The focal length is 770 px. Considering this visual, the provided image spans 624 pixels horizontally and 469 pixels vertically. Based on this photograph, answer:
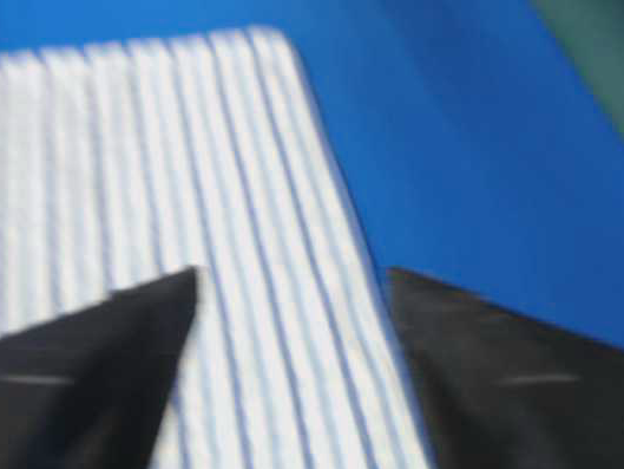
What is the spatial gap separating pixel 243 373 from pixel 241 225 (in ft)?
0.299

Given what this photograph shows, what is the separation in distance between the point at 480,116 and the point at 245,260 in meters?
0.197

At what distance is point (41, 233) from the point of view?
1.297 feet

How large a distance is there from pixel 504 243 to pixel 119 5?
1.032 feet

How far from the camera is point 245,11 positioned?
54.7cm

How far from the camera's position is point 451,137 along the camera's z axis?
1.580 feet

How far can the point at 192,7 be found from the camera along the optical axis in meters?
0.544

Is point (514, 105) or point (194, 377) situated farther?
point (514, 105)

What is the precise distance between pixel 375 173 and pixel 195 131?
11.0cm

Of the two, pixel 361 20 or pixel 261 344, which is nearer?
pixel 261 344

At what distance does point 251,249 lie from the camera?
403 millimetres

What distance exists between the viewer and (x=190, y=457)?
32.7 cm

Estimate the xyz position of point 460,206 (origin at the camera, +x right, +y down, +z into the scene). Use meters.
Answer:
(0.085, -0.016, 0.441)

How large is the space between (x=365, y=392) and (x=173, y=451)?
91mm

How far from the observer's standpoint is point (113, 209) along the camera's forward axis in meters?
0.412

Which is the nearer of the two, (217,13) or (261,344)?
(261,344)

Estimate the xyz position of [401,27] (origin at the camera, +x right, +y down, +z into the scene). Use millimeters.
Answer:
(64, -147, 552)

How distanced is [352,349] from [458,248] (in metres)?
0.091

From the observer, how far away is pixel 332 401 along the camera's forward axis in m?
0.351

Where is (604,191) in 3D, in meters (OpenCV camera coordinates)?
(0.174, -0.025, 0.459)

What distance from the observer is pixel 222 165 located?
442 mm
